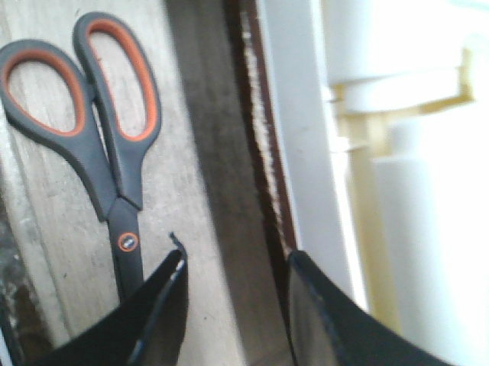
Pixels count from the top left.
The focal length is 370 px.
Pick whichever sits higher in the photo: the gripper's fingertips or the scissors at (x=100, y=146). In the photo, the scissors at (x=100, y=146) appears higher than the gripper's fingertips.
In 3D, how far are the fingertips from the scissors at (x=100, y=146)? The gap between the jaw tips and the scissors at (x=100, y=146) is about 12.7 centimetres.
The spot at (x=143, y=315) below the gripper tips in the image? Yes.
